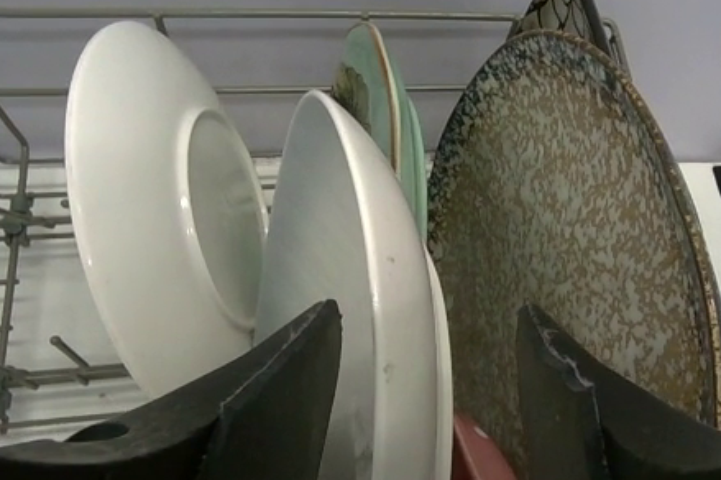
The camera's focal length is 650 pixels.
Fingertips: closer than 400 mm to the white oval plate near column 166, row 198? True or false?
True.

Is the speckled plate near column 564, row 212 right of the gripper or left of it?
That's right.

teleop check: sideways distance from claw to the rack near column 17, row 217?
It comes to 270 mm left.

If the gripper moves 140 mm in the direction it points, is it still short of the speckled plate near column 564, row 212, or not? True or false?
False.

